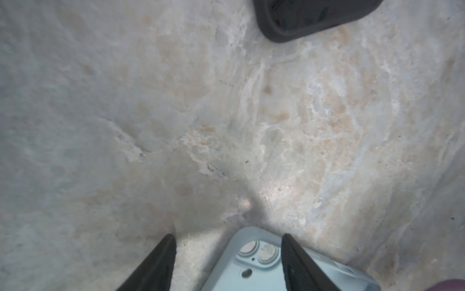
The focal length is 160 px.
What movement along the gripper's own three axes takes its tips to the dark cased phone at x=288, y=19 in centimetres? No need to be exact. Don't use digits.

Three centimetres to the right, then eleven centimetres up, then four centimetres forward

